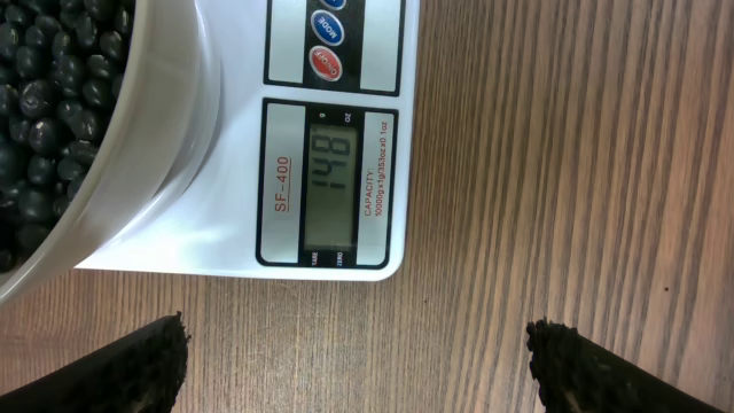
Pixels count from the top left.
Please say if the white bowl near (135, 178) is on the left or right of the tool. Left.
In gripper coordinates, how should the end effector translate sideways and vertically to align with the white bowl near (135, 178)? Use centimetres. 5.2 cm to the left, then 4.1 cm up.
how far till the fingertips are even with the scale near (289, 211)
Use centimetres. 6.6 cm.
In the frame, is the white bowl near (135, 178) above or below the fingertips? Above.
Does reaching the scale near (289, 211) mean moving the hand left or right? Left.
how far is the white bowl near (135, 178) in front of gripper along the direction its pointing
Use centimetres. 0.8 cm.
